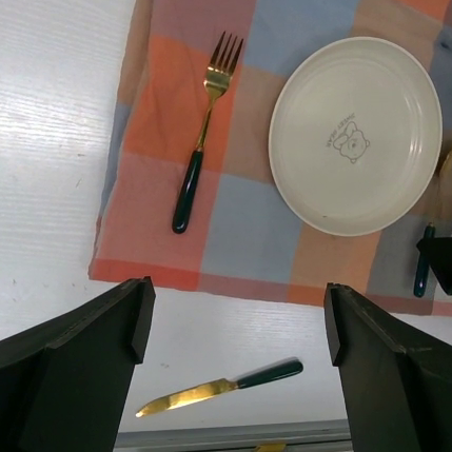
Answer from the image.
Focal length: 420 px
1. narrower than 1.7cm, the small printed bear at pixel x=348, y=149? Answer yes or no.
no
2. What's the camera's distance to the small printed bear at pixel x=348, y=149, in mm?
I'd say 442mm.
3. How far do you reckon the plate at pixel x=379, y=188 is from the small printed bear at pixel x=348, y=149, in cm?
Somewhere around 6.1cm.
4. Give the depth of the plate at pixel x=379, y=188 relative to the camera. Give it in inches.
The depth is 18.3in.
